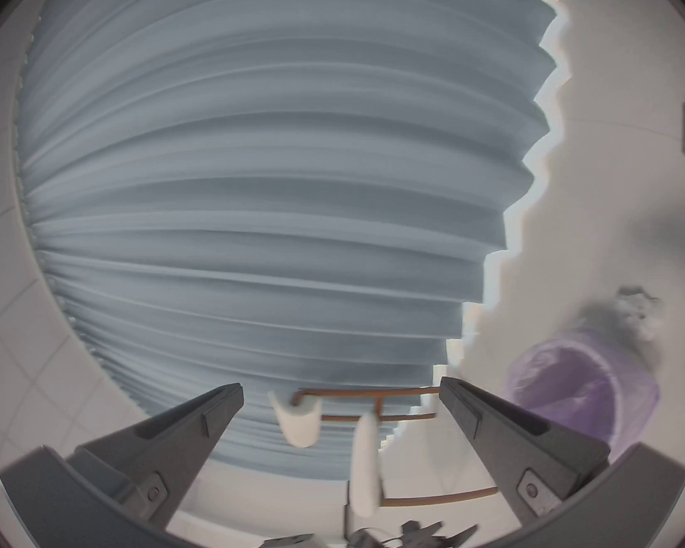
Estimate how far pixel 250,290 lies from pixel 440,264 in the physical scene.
693 mm
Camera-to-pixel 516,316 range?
560 mm
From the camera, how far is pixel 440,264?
720 mm
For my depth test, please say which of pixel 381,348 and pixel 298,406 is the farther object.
pixel 381,348
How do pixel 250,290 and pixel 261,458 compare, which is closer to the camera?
pixel 250,290
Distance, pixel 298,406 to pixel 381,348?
424 mm
